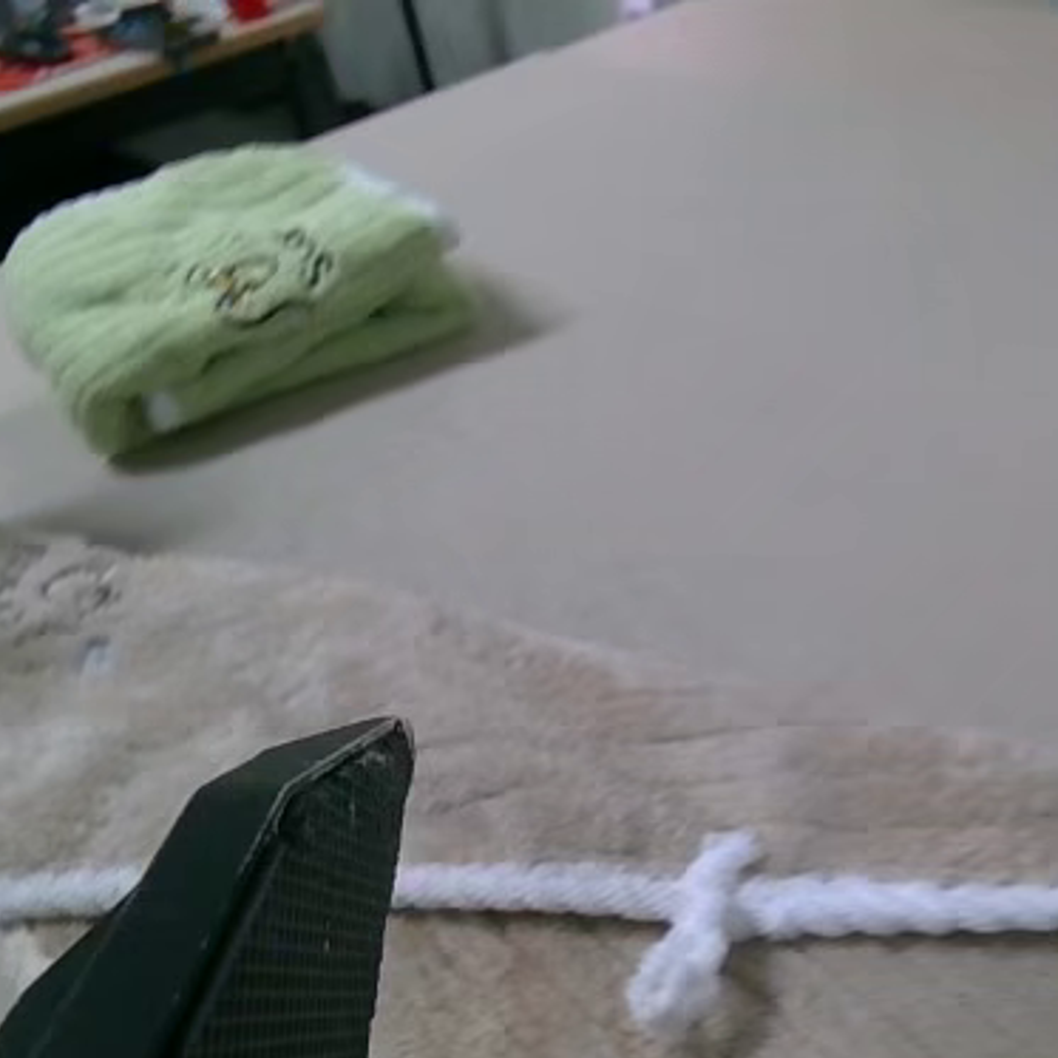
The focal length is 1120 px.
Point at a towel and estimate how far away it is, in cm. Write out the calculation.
Position in the image: (197, 290)
Endpoints: (28, 351), (431, 208)
Apparent size = √((431 - 28)² + (351 - 208)²) = 428 px
Real size ≈ 15.7 cm
Depth = focal length · real size / apparent size = 1120 · 15.7 / 428 = 41.1 cm
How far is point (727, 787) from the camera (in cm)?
23.9
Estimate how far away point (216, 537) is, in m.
0.363
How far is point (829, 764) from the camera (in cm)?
24.1
